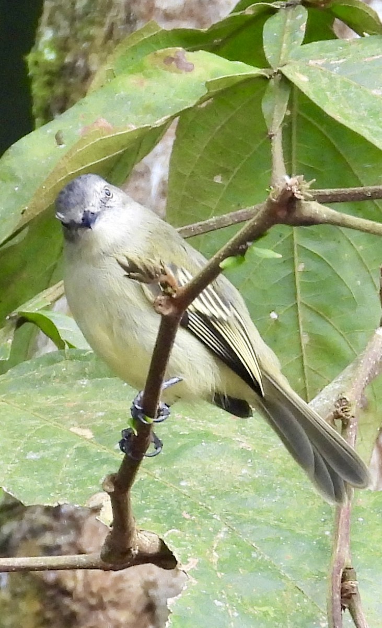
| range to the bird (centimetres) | 32.8 |
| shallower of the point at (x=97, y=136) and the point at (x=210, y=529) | point at (x=210, y=529) |
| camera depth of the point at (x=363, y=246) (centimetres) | 40.7 |
